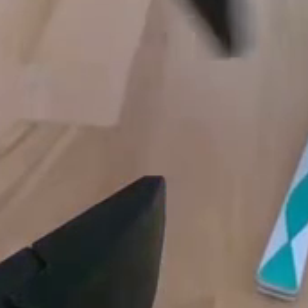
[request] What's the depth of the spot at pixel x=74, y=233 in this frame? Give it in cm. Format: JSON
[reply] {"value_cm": 8.3}
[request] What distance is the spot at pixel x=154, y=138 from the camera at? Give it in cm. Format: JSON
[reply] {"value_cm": 24.4}
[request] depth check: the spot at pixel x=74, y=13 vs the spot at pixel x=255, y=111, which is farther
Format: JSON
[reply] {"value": "spot at pixel x=74, y=13"}
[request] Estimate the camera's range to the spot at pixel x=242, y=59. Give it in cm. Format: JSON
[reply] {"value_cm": 27.4}
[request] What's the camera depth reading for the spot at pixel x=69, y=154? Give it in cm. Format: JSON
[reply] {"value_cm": 24.1}
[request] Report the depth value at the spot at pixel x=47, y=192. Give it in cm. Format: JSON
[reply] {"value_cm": 22.8}
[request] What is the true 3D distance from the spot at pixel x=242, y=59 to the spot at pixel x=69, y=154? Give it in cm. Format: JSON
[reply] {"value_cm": 9.4}
